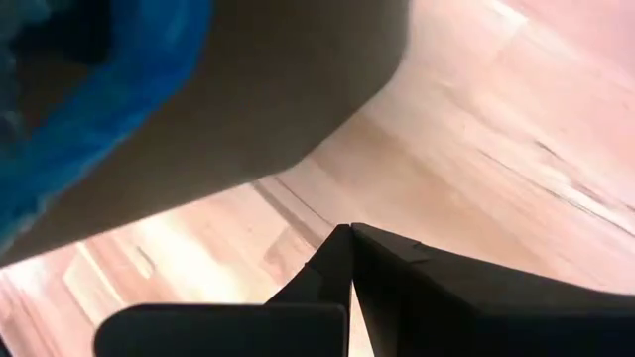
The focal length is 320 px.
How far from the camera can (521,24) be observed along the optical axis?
16.1 cm

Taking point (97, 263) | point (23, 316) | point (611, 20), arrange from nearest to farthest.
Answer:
point (611, 20), point (97, 263), point (23, 316)

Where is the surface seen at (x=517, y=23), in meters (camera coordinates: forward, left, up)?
(0.162, -0.101, 0.080)

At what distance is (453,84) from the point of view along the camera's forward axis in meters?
0.174

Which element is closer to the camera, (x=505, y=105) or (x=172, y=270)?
(x=505, y=105)

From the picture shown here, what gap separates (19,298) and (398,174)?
1.416 feet

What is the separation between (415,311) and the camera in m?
0.060

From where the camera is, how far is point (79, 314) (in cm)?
31.2

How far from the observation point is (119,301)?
28.9 cm

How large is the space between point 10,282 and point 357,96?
43.8 cm

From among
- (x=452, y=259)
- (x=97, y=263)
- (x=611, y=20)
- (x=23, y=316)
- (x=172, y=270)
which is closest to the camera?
(x=452, y=259)

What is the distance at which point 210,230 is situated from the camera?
0.244m

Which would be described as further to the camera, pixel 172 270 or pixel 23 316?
pixel 23 316

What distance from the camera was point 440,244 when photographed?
182mm

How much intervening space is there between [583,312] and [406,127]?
156 millimetres

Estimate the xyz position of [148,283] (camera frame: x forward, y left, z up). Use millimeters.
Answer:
(273, 146, -88)

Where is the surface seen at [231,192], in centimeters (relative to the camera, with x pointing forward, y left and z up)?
(23.5, 6.4, -0.9)

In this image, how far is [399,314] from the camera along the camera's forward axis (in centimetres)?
6.7

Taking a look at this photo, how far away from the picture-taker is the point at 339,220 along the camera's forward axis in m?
0.204

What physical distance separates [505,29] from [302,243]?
0.169m

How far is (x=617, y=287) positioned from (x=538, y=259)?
0.034 meters

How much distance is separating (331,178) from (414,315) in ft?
0.480
